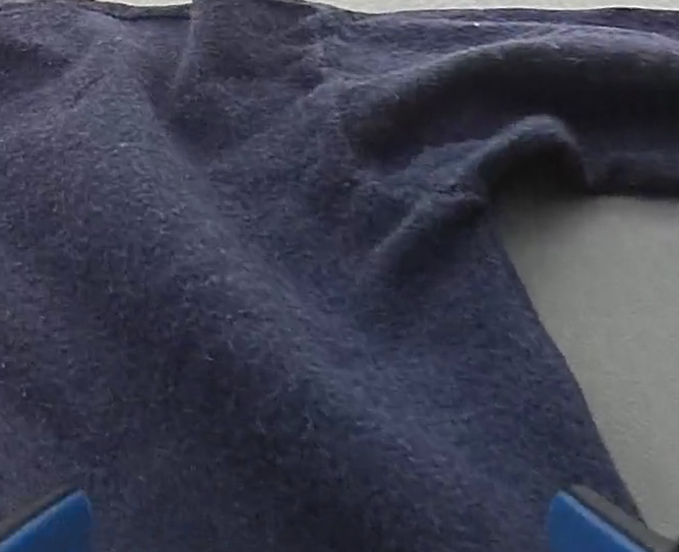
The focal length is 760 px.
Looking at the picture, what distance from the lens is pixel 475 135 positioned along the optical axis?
29.3 centimetres

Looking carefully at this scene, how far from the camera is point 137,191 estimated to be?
10.32 inches

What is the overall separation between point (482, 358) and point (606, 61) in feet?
0.487

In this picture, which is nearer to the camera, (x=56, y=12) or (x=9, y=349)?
(x=9, y=349)

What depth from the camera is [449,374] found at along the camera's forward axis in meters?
0.231

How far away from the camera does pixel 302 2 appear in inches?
14.18

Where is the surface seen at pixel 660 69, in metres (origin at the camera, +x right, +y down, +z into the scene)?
(0.137, -0.089, 0.297)

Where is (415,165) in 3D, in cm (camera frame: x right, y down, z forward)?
(2.8, -4.1, 27.9)

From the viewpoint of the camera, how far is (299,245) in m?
0.272

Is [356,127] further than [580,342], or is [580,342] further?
[356,127]

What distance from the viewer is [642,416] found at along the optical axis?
229mm

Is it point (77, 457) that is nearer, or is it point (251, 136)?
point (77, 457)

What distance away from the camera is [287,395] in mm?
215

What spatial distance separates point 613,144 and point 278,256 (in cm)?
14.4

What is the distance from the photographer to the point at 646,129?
0.301 metres

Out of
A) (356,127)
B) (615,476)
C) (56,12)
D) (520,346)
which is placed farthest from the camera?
(56,12)

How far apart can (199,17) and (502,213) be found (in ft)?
0.574

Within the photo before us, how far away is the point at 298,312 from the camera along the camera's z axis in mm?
247

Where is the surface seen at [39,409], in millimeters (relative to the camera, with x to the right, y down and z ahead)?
(-98, 43, 232)

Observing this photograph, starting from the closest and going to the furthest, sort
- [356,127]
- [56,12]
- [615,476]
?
[615,476] < [356,127] < [56,12]

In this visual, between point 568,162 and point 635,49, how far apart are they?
69 millimetres

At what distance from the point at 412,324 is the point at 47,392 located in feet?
0.399

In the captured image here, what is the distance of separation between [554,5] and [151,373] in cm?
30.6
